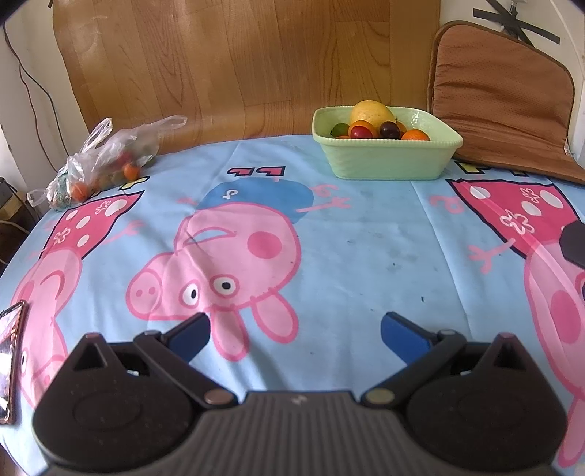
Which is nearest the camera out of the pale green bowl near x=388, y=161 and the yellow lemon near x=371, y=112?
A. the pale green bowl
B. the yellow lemon
A. the pale green bowl
Is it the case that the spot at pixel x=306, y=248 lies farther from the camera than the brown cushion near x=505, y=103?
A. No
B. Yes
A. No
Tell me the distance from the viewpoint to the blue cartoon-pig tablecloth near x=347, y=238.
A. 4 cm
B. 13 cm
C. 23 cm
D. 7 cm
C. 23 cm
Which is nearer in depth, the spot at pixel x=173, y=289 or the spot at pixel x=121, y=184?
A. the spot at pixel x=121, y=184
B. the spot at pixel x=173, y=289
B. the spot at pixel x=173, y=289
Compare the depth of the spot at pixel x=198, y=284 and the spot at pixel x=460, y=166; which is closer to the camera?
A. the spot at pixel x=198, y=284
B. the spot at pixel x=460, y=166
A. the spot at pixel x=198, y=284
how far away is the wood-pattern sheet near x=238, y=66 from the camera in this shot
A. 39 cm
B. 77 cm
C. 154 cm
D. 307 cm
A. 39 cm
Tell me if the spot at pixel x=357, y=226 is farther away than the spot at pixel x=203, y=35.
A. No
B. Yes
A. No
how far the wood-pattern sheet near x=238, y=66 from the blue cartoon-pig tablecloth near x=347, y=238
A. 59 cm
B. 38 cm
B. 38 cm
